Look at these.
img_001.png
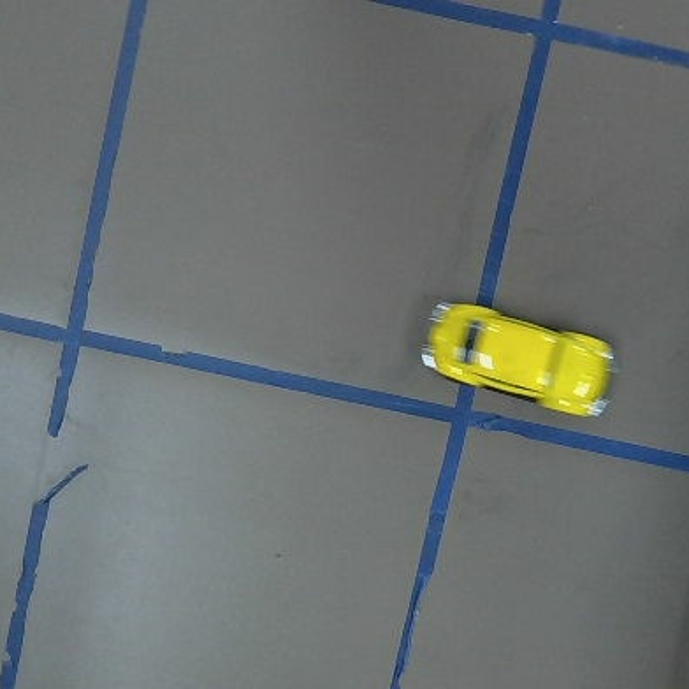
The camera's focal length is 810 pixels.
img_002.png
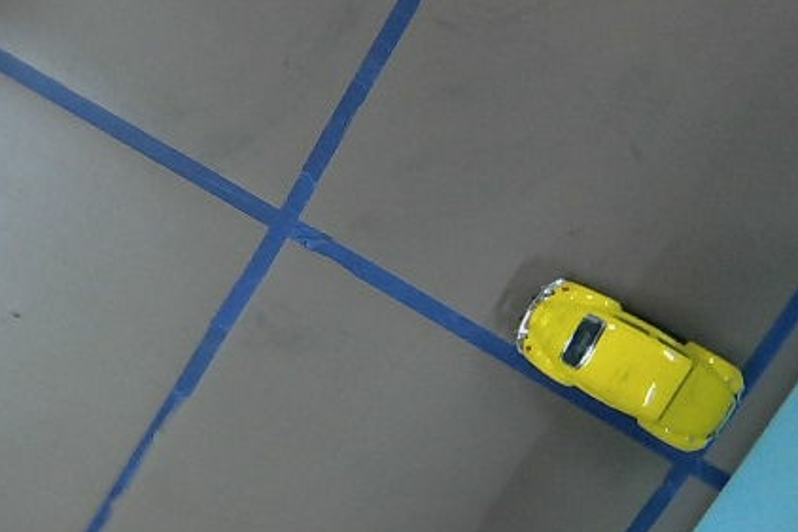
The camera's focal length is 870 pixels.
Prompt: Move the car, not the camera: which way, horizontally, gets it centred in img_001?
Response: left

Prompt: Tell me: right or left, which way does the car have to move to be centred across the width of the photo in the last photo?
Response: left

